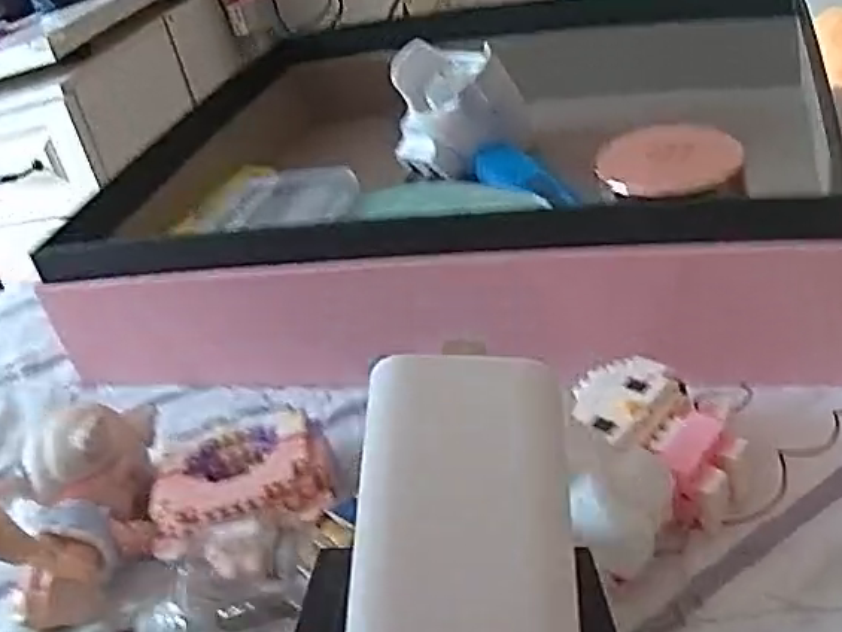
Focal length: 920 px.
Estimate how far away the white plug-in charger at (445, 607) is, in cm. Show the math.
Real size ≈ 2.2 cm
Edge pixels: (347, 607), (577, 607)
Apparent size = 577 - 347 = 230 px
Distance from the camera = focal length · real size / apparent size = 920 · 2.2 / 230 = 8.8 cm
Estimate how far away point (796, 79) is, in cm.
41.2
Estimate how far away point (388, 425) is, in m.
0.100
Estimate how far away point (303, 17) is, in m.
1.475
